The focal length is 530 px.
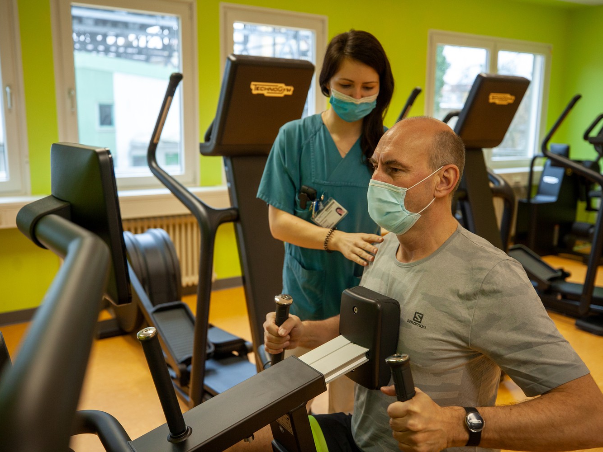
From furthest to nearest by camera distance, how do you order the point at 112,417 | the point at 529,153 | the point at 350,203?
the point at 529,153 > the point at 350,203 > the point at 112,417

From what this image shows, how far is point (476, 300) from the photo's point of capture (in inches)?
43.9

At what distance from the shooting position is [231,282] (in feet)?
15.5

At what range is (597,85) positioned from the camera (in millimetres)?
6527

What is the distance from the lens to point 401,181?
4.22ft

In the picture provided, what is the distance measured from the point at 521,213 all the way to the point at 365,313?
5456 millimetres

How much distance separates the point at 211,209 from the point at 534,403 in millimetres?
1510

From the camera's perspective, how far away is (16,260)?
3711mm

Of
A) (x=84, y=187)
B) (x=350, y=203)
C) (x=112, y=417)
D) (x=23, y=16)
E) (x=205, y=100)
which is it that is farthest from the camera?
(x=205, y=100)

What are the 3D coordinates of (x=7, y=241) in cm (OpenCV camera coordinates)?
(-207, 11, 366)

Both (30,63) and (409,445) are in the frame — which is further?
(30,63)

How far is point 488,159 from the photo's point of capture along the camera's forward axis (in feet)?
21.1

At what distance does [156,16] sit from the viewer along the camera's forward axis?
4.14 m

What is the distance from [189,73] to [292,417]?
3.77 m

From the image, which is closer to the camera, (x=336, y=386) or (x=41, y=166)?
(x=336, y=386)

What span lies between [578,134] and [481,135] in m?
4.62

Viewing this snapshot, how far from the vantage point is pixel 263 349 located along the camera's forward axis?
2.17 metres

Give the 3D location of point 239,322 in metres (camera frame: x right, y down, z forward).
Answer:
(-0.46, 0.71, 3.85)

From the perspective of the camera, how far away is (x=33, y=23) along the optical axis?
3556 millimetres

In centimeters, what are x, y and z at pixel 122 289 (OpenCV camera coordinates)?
(-23, 8, 68)

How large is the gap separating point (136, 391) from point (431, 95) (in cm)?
440

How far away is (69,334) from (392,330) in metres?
0.97

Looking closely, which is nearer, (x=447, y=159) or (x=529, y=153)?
(x=447, y=159)
